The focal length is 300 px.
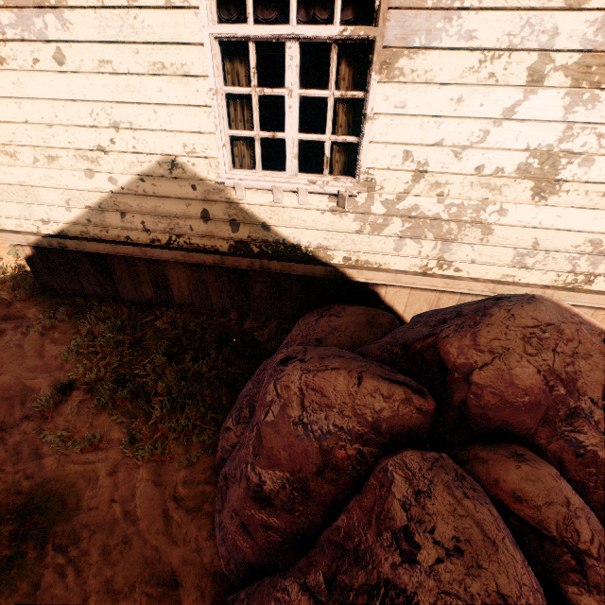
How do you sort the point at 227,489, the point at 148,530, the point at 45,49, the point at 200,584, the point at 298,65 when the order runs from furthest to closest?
the point at 45,49, the point at 298,65, the point at 148,530, the point at 200,584, the point at 227,489

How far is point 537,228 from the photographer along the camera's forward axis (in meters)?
2.87

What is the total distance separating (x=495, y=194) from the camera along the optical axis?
2.75 metres

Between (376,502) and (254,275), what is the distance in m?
3.05

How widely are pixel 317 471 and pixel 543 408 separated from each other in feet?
3.44

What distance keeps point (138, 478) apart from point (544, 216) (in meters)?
4.27

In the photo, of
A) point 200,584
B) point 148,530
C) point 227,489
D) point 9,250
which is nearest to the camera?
point 227,489

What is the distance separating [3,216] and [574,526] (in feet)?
19.0

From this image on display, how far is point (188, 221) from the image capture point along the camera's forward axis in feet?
11.3

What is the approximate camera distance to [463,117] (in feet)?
8.10

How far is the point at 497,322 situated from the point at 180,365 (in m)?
3.14

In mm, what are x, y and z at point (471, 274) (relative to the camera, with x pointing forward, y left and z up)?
(3244, -1810, 299)

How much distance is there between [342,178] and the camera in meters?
2.93

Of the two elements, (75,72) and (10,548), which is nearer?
(10,548)

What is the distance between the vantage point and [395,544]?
99 centimetres

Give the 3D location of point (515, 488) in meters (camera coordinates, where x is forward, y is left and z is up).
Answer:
(1.18, -0.83, -0.72)

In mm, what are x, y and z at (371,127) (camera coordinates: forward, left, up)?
(2578, -584, 1495)

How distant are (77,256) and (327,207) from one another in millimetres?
3539

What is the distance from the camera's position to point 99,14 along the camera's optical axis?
2.48 metres

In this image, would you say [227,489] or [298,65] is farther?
[298,65]

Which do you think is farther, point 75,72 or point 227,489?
point 75,72

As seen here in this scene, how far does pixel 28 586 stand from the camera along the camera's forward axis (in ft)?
6.48

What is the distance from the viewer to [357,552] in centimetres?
109
